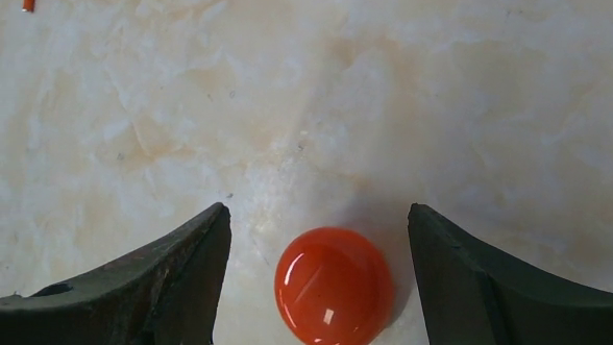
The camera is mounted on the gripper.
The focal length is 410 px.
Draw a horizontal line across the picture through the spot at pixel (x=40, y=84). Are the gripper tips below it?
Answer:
yes
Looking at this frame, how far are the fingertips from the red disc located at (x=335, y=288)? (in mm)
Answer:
29
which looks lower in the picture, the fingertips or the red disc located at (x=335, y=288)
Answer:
the red disc located at (x=335, y=288)
